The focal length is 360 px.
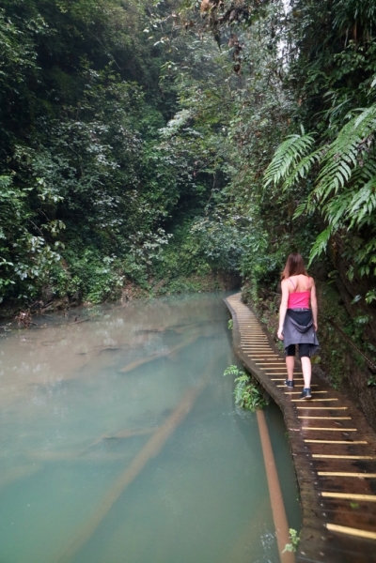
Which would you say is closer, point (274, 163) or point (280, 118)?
point (274, 163)

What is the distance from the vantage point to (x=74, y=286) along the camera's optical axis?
13.8 meters

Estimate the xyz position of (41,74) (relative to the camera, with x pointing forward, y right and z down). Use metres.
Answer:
(14.50, -5.87, -8.33)

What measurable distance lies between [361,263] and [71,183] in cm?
1302

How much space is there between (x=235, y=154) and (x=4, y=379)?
20.8 ft

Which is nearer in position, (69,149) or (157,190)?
(69,149)

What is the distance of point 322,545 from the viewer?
6.08ft

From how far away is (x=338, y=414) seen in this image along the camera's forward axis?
3340mm

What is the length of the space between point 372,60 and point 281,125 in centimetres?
229

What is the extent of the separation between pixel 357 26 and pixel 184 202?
19982 mm

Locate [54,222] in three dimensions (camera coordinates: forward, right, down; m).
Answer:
(10.23, -3.77, -1.67)

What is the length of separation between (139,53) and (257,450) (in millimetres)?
22036

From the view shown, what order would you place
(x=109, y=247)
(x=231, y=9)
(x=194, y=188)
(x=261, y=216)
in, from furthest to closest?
(x=194, y=188) → (x=109, y=247) → (x=261, y=216) → (x=231, y=9)

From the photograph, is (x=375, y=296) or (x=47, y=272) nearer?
(x=375, y=296)

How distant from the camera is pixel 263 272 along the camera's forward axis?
880cm

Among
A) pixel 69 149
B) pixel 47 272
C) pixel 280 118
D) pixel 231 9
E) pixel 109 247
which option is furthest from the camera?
pixel 109 247

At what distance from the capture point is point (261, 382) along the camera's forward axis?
173 inches

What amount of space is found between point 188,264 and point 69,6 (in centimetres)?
1325

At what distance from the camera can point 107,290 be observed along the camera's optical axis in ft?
50.6

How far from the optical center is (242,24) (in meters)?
4.68

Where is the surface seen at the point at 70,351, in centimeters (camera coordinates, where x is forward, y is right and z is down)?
(776, -252, 151)

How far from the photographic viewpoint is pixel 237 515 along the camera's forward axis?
281 centimetres

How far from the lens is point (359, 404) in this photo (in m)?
3.48
